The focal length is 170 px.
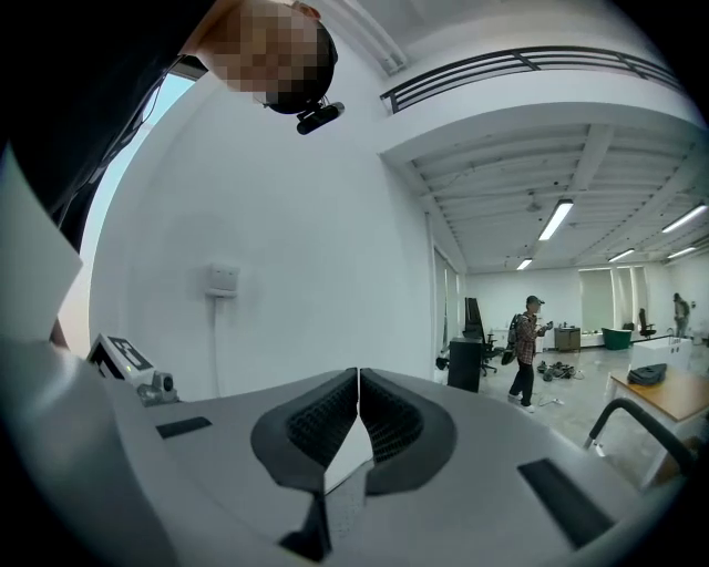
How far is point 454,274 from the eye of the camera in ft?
14.784

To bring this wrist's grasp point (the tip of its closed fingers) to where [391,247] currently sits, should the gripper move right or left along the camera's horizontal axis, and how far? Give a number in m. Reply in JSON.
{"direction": "right", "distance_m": 0.261}

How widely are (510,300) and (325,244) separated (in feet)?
19.103

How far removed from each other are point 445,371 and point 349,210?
2.967 m

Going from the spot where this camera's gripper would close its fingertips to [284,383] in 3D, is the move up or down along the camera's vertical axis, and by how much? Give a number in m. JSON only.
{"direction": "down", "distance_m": 0.297}

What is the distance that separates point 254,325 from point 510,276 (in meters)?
6.239

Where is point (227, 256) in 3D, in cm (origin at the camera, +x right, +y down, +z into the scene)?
(-39.1, -9.4, 43.2)

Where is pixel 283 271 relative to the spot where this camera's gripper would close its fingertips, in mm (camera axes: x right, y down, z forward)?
(-258, -109, 467)

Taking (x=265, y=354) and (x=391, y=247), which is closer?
(x=265, y=354)

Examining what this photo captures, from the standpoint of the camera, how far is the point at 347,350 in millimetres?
793

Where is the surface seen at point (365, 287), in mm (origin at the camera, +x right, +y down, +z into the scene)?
(45, 1, 930)

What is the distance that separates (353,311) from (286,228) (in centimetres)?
49.9

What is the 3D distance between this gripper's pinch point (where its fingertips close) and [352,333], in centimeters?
74.7

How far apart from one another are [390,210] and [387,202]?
0.073m

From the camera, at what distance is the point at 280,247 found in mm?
570

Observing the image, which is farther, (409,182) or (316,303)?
(409,182)

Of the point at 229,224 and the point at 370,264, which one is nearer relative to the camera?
the point at 229,224

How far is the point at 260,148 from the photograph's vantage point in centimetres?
49.1

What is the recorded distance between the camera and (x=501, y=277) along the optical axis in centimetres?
427.5

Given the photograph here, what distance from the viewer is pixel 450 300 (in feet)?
12.850

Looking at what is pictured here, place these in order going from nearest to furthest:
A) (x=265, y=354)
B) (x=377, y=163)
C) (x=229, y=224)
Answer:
(x=229, y=224), (x=265, y=354), (x=377, y=163)

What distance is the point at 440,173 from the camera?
155.0 centimetres

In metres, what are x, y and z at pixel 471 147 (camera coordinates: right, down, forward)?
(1.079, -1.318, 1.128)

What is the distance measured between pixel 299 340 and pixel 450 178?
7.100 feet

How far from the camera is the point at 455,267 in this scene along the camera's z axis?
4241 millimetres

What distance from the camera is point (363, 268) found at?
0.930 metres

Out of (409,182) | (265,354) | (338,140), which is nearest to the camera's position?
(265,354)
